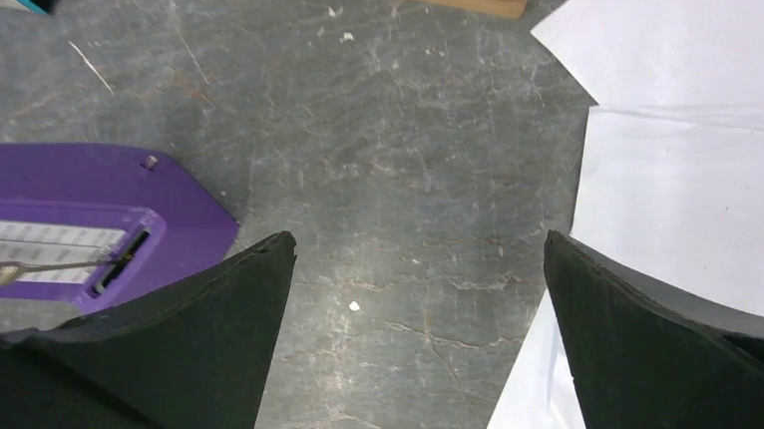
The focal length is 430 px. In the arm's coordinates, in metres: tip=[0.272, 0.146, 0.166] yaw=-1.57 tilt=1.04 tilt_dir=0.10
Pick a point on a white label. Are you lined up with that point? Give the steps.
White label: pixel (42, 244)
Where the gripper would land if lowered straight down: (458, 247)
Offset right in the picture ≈ -0.210 m
Offset up in the picture ≈ 0.000 m
Picture right, in the arm's axes = (cos(yaw), sin(yaw)) = (cos(-1.57), sin(-1.57)) = (0.001, -1.000)
Picture up, in the arm's axes = (-sin(yaw), cos(yaw)) = (1.000, 0.001)
Move = offset right · picture right + offset up · picture up = -0.210 · (0.001, -1.000) + 0.000 · (1.000, 0.001) = (0.000, 0.210) m
New position = tip + move = (0.272, 0.146) + (0.000, 0.210) = (0.272, 0.356) m
Distance to move = √(0.000² + 0.210²) = 0.210 m
Lined up (within 0.02 m)? 0.210 ≥ 0.02, so no
